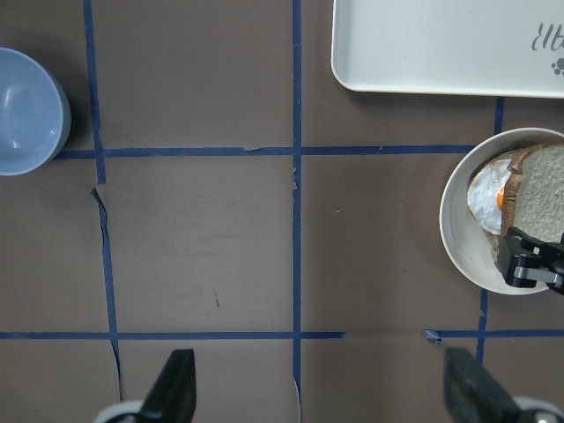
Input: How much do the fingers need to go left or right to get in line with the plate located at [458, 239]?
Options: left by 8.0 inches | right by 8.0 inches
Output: right by 8.0 inches
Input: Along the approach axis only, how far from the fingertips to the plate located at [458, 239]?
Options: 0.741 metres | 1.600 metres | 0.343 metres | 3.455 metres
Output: 0.343 metres
